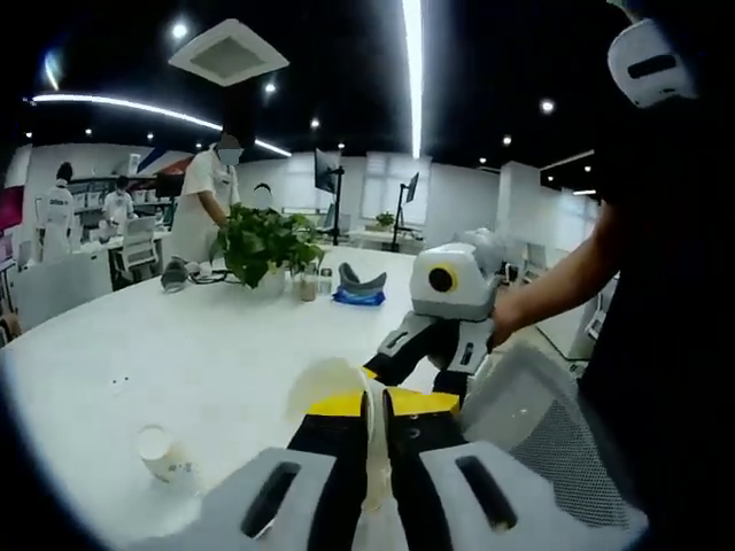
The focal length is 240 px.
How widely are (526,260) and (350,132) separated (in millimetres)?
4198

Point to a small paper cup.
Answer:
(162, 454)

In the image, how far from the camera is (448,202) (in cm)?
540.1

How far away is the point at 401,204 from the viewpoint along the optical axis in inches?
122.67

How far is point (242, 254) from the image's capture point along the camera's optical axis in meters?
0.664

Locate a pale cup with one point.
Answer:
(324, 382)

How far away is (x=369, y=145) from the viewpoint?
5.217m

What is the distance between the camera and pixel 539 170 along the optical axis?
404.0 cm

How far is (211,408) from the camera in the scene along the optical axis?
29.0 centimetres

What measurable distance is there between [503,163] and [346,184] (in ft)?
12.609

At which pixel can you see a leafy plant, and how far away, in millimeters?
(263,241), 680 millimeters

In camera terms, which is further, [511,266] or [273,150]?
[273,150]

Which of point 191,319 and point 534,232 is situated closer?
point 191,319

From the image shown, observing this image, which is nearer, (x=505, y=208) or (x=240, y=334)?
(x=240, y=334)

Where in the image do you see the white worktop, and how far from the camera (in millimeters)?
(172, 346), 408 millimeters

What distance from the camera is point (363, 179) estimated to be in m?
5.636

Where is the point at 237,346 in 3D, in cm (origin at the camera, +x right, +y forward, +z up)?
(-31.6, 48.2, -16.5)

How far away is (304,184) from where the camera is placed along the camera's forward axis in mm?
5384

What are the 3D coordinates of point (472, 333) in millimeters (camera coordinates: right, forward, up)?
(88, 200, -52)

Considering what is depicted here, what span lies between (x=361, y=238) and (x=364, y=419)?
3832mm

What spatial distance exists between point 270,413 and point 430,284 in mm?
321
